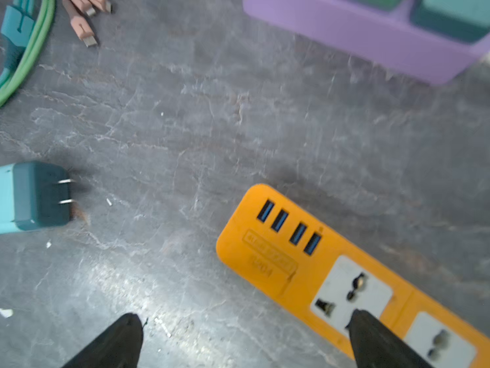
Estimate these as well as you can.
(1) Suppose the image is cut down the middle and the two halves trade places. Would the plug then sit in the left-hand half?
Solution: no
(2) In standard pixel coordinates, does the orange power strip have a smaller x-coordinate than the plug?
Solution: no
